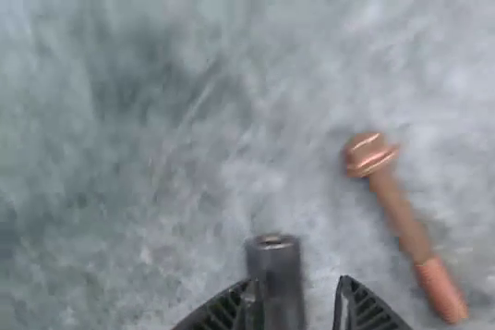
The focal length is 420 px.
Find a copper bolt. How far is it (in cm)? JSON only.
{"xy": [404, 225], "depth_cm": 13.8}
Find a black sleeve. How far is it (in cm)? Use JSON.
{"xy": [275, 289], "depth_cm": 12.7}
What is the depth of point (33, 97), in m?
0.123
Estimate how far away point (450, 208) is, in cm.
14.9
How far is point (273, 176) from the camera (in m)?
0.137
